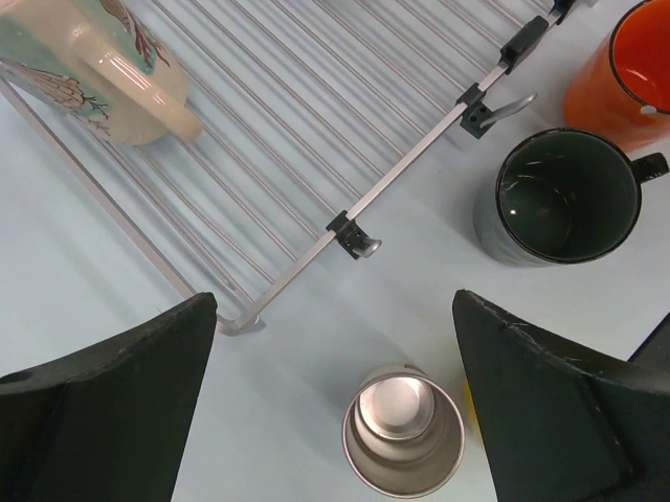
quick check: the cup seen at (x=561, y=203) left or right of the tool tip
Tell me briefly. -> Going by the photo, right.
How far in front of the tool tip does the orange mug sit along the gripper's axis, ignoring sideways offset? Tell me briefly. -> About 0.177 metres.
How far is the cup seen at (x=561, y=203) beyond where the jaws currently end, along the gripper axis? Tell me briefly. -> About 0.163 metres, forward only.
